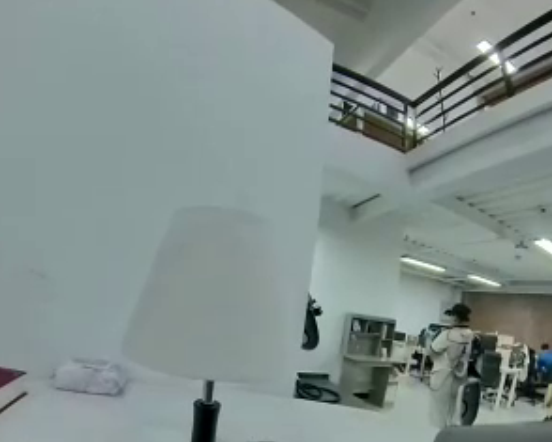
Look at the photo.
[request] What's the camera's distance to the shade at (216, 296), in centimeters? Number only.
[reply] 26.1
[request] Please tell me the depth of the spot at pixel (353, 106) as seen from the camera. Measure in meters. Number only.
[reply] 3.364
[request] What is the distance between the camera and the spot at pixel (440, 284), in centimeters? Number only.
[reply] 520.1
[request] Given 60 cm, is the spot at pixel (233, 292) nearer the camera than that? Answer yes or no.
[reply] Yes
